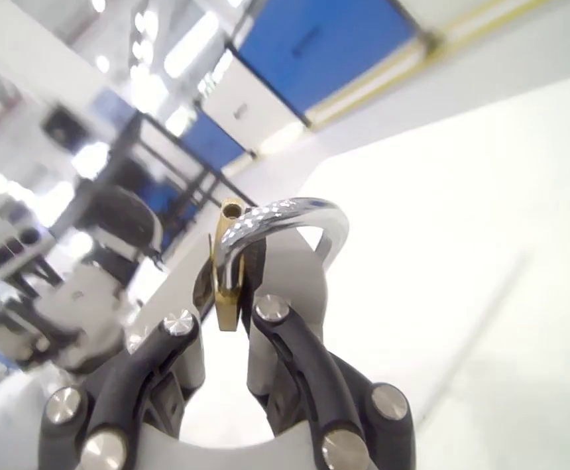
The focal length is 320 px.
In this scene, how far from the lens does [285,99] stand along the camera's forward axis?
3205mm

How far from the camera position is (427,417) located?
24.1cm

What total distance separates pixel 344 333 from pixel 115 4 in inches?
199.35

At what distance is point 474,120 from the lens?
1.379 feet

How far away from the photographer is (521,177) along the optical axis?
317 millimetres

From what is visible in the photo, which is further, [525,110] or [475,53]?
[475,53]

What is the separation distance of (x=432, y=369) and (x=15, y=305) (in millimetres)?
328

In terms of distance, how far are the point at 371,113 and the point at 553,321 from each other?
2375 millimetres

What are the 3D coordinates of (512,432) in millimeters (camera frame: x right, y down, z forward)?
(138, 120, 202)

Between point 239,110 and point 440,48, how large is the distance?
210.8cm

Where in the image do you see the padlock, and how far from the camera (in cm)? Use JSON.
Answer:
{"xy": [225, 293], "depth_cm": 10.8}

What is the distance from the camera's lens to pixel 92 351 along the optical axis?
229 mm

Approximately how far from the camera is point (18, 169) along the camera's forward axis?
3785mm

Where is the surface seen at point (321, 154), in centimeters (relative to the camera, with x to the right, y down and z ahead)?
(28.2, -64.9, 265.5)

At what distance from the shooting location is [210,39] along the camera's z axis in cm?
454.5

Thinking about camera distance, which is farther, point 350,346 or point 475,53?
point 475,53

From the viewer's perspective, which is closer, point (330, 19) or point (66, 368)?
point (66, 368)

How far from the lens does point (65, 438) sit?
0.180 feet
